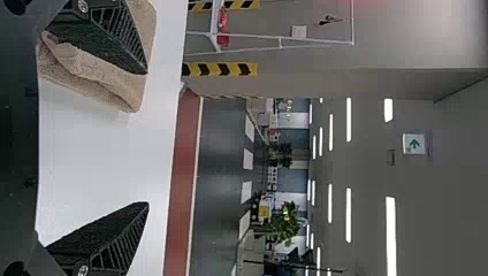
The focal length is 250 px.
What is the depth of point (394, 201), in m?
3.646
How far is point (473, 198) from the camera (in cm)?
214.9
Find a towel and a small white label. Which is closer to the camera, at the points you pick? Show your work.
Towel: at (78, 71), depth ~ 29.1 cm
Small white label: at (413, 140), depth ~ 282.9 cm
Comparison: 29.1 < 282.9
Closer: towel
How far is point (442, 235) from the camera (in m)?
2.530
